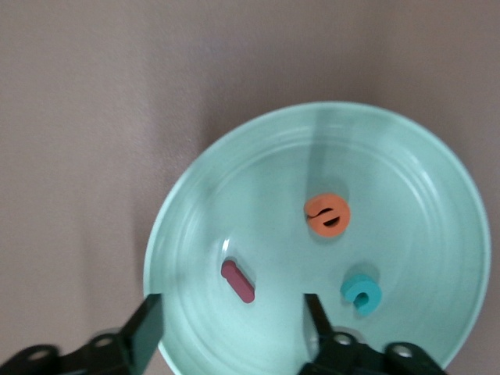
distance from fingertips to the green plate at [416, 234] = 11.9 cm
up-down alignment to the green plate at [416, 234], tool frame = up: 3.3 cm
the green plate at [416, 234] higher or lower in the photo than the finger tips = higher
